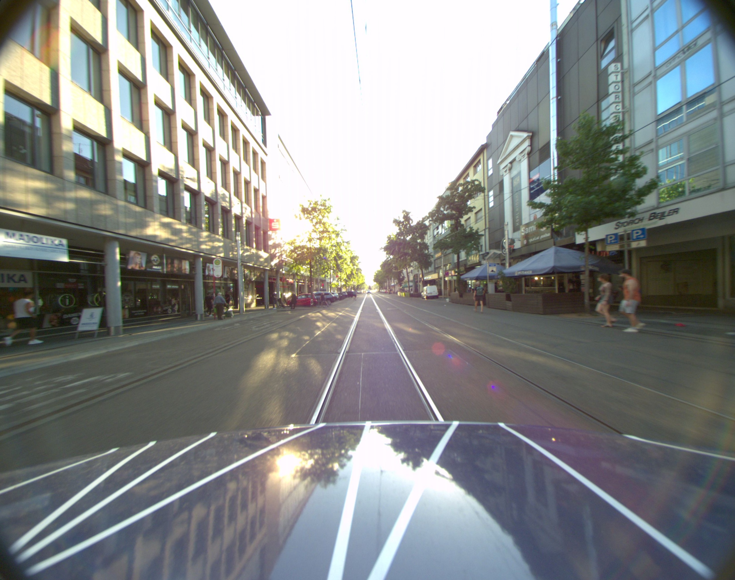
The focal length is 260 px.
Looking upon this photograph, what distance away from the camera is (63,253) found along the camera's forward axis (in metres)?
8.51

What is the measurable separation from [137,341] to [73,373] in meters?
3.32

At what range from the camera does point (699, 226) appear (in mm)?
9640

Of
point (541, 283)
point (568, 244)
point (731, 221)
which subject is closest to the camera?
point (731, 221)

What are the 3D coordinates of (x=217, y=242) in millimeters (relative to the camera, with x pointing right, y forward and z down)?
(-9702, 16526, -3220)

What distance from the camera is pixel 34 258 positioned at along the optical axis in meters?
7.75

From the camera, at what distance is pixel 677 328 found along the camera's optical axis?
7.96m

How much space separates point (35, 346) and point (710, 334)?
20825mm

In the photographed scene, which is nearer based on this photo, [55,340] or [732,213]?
[732,213]

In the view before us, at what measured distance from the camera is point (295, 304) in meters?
24.6

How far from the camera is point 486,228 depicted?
93.7 ft

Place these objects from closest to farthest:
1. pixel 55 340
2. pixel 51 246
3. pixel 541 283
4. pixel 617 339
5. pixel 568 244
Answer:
pixel 617 339 → pixel 51 246 → pixel 55 340 → pixel 568 244 → pixel 541 283

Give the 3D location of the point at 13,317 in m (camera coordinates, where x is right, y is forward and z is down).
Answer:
(-13.66, 9.92, 0.96)

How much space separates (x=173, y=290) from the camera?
2019 centimetres

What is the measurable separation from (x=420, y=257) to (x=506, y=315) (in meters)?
26.1

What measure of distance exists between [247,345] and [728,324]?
51.3ft

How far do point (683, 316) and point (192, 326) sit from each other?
21566mm

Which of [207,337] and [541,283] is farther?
[541,283]

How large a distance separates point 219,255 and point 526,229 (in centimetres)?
2051

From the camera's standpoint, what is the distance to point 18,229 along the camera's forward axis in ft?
26.1

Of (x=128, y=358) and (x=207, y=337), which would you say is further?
(x=207, y=337)

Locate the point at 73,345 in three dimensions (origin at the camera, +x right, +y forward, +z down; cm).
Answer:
(-1033, 901, 182)

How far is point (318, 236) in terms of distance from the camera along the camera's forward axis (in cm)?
2760
